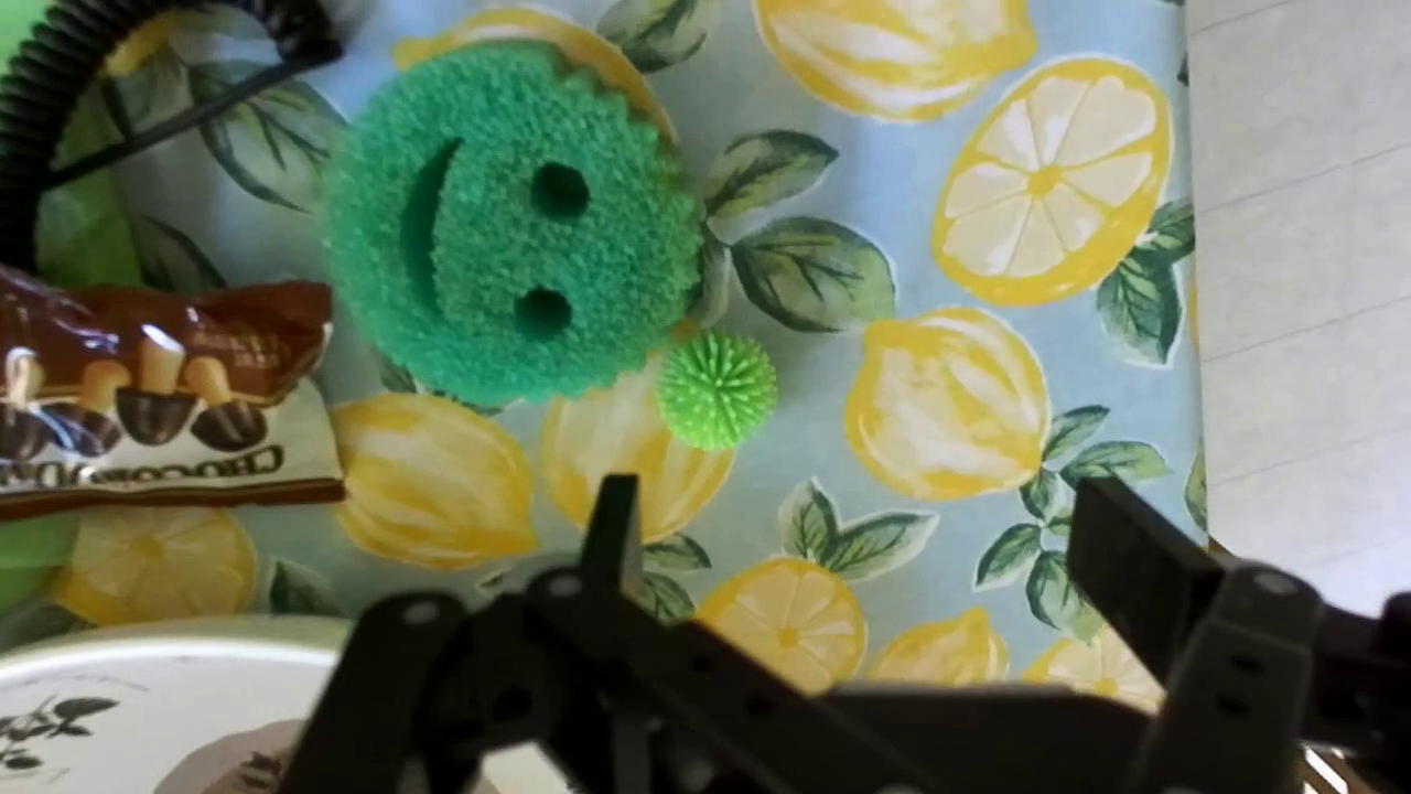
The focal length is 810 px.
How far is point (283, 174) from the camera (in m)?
0.235
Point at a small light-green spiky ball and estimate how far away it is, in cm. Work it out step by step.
Pixel: (719, 390)
Edge pixels: (664, 417), (771, 365)
Span in pixels = sqrt((771 - 664)^2 + (417 - 365)^2) = 119 px
Physical span: about 3.7 cm
Depth = focal length * physical span / span in pixels = 810 * 3.7 / 119 = 25.2 cm
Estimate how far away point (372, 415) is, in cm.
27.4
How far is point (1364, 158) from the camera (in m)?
1.049
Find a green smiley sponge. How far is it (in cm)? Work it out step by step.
Pixel: (484, 243)
Edge pixels: (372, 99), (645, 359)
Span in pixels = sqrt((645 - 372)^2 + (359 - 99)^2) = 377 px
Physical span: about 9.6 cm
Depth = focal length * physical span / span in pixels = 810 * 9.6 / 377 = 20.6 cm
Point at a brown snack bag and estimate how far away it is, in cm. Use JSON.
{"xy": [164, 387], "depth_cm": 23.5}
